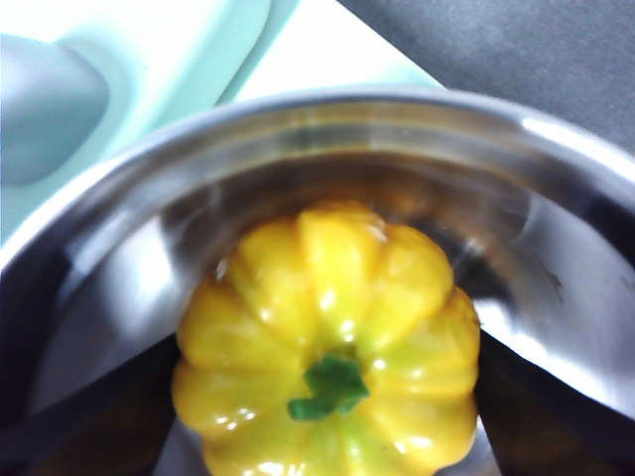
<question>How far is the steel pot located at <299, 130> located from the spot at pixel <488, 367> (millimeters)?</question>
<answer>Around 72 millimeters.</answer>
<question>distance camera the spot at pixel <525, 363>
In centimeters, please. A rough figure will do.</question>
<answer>Somewhere near 10 centimeters.</answer>
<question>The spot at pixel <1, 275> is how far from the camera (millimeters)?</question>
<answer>The depth is 94 millimeters.</answer>
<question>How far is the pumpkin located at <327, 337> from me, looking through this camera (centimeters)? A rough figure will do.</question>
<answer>It's about 10 centimeters away.</answer>
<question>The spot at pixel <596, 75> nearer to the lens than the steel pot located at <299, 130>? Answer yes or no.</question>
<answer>no</answer>
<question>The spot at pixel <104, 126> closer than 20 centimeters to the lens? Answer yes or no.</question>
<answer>yes</answer>
